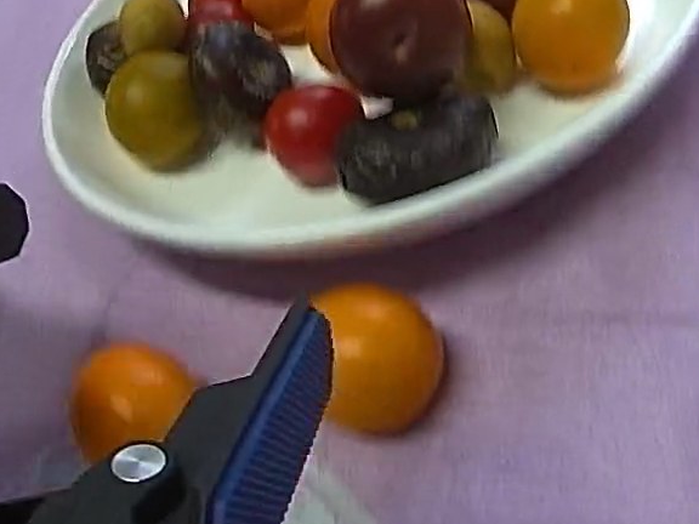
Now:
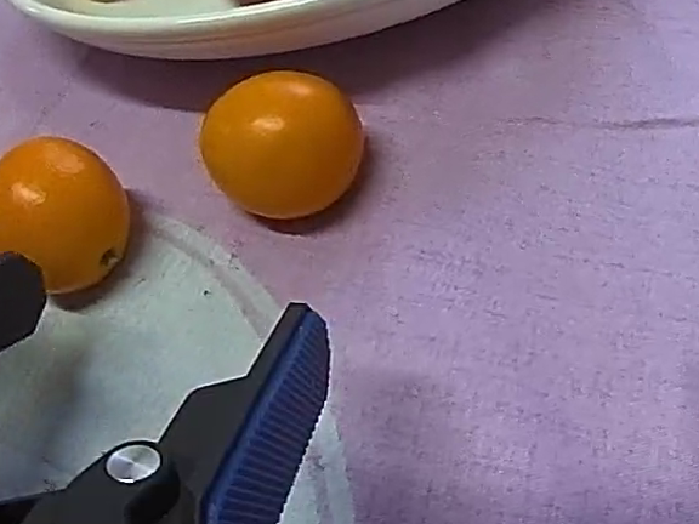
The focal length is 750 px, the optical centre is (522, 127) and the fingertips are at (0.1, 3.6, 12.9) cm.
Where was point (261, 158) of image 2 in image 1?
[344, 385]
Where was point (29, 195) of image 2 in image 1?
[118, 408]
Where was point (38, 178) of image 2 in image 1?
[123, 390]
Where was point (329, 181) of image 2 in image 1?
[412, 396]
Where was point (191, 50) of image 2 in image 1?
[260, 255]
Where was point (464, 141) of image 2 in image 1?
[540, 346]
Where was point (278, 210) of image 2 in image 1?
[363, 422]
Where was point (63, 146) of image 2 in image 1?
[143, 354]
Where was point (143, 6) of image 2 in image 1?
[205, 187]
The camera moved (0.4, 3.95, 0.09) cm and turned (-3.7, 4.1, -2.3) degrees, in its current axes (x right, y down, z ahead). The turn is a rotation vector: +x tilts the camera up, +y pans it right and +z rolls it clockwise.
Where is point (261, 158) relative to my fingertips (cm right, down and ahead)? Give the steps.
Same point in image 1: (344, 385)
Lens distortion: too large to triangulate
Depth ≈ 15.9 cm
Right of the camera ≈ -5.8 cm
Down from the camera ≈ 0.7 cm
Offset = (right, down, depth) - fingertips = (-5.8, 0.7, 15.9) - (0.1, 3.6, 12.9) = (-5.9, -2.9, 3.0) cm
Between the fingers? no
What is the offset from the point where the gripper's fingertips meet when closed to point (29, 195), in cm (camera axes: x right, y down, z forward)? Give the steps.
Same point in image 1: (118, 408)
Lens distortion: too large to triangulate
Depth ≈ 14.6 cm
Right of the camera ≈ -11.4 cm
Down from the camera ≈ 1.6 cm
Offset = (right, down, depth) - fingertips = (-11.4, 1.6, 14.6) - (0.1, 3.6, 12.9) = (-11.5, -2.0, 1.7) cm
Between the fingers? no
